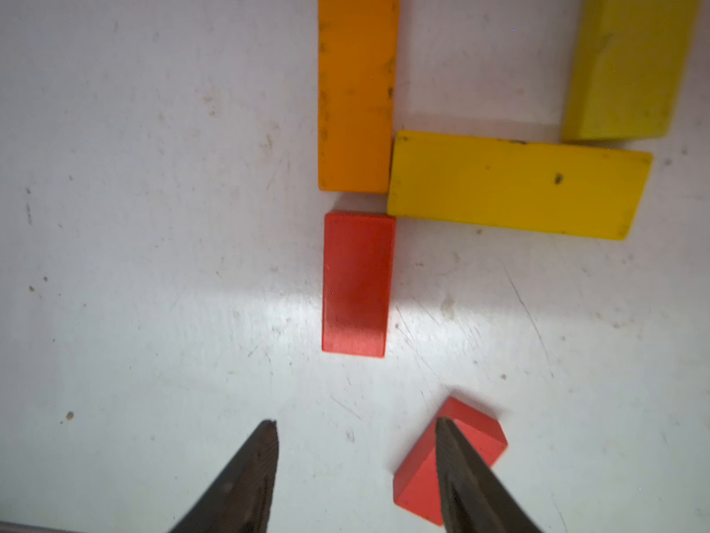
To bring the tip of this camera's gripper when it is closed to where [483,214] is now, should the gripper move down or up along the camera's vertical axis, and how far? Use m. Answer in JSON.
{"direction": "up", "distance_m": 0.069}

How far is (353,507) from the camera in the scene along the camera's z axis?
17.9 cm

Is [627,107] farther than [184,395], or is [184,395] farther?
[184,395]

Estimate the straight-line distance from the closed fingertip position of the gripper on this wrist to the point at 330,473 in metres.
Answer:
0.102

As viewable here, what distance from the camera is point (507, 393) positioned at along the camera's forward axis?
0.148 meters

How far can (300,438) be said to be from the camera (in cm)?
17.0

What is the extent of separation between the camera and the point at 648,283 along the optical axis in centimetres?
12.7

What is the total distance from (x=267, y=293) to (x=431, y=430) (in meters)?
0.106

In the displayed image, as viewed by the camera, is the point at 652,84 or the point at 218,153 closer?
the point at 652,84

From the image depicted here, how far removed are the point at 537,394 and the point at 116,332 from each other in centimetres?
22.3

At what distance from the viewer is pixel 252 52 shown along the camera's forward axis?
12.4 centimetres

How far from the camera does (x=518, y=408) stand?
149mm

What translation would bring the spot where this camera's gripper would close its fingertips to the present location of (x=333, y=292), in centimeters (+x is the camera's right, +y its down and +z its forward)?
(-1.3, -4.0, 3.5)

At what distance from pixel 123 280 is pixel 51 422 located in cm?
11.2

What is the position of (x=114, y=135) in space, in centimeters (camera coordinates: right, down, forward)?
(-11.0, -5.6, 13.9)

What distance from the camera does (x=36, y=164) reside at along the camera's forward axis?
0.482ft

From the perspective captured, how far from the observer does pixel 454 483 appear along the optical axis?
77mm

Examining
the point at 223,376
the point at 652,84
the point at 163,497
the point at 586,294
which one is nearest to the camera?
the point at 652,84

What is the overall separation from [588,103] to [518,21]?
0.039 m

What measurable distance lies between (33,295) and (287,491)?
175 mm

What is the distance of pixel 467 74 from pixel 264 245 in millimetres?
110

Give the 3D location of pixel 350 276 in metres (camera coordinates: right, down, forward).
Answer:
(-0.002, 0.004, 0.128)

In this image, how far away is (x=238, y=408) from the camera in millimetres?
170

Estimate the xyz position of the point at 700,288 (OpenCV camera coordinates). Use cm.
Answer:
(15.0, 0.9, 12.5)

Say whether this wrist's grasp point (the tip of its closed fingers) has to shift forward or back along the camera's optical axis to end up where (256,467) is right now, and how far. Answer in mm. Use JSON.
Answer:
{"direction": "back", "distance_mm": 19}

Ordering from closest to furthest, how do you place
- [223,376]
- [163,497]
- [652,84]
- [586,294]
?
[652,84]
[586,294]
[223,376]
[163,497]

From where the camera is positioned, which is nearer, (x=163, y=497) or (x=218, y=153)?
(x=218, y=153)
